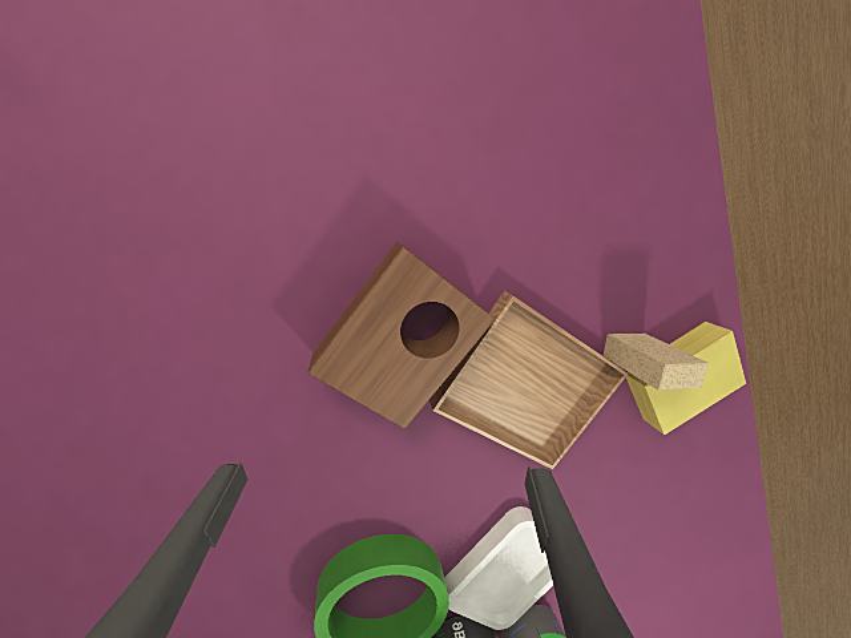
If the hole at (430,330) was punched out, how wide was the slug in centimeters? 3.2cm.
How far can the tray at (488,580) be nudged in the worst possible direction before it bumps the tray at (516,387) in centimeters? 4.5cm.
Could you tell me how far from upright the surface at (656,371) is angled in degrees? 1°.
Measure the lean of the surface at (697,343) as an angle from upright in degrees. 1°.
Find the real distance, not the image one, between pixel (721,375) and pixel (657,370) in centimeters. 8.4cm.
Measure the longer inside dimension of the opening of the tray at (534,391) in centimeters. 10.0cm.
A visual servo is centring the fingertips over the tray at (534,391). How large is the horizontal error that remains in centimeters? 10.7cm.
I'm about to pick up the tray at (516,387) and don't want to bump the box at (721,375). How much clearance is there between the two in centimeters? 1.0cm.
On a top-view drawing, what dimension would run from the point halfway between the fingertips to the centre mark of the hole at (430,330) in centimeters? 3.7cm.
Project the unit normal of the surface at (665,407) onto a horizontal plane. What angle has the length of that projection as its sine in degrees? 0°.
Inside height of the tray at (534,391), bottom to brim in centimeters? 1.1cm.
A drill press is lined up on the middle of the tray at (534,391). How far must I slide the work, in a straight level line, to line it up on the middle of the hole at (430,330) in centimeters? 8.8cm.
